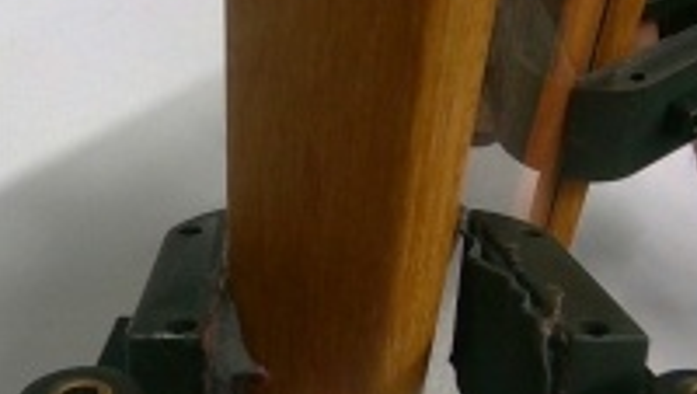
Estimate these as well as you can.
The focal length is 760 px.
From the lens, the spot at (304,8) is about 0.068 m away.
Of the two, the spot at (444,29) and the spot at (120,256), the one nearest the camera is the spot at (444,29).
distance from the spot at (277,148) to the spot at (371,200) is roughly 0.011 m
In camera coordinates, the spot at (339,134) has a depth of 0.071 m.
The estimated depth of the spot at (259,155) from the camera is 0.075 m.
